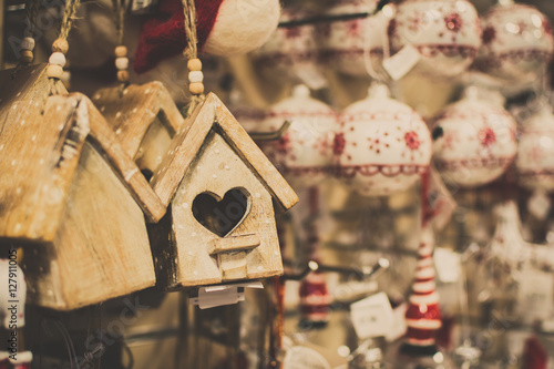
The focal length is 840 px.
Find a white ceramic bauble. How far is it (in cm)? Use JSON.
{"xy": [381, 145], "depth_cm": 57.8}
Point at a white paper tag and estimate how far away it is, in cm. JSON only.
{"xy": [222, 295], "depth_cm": 48.2}
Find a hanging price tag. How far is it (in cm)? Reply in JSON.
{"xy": [372, 316], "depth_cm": 61.9}
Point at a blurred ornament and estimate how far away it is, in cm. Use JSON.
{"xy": [423, 297], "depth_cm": 66.1}
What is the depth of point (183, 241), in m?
0.446
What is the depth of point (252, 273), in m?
0.463
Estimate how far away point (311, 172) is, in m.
0.610
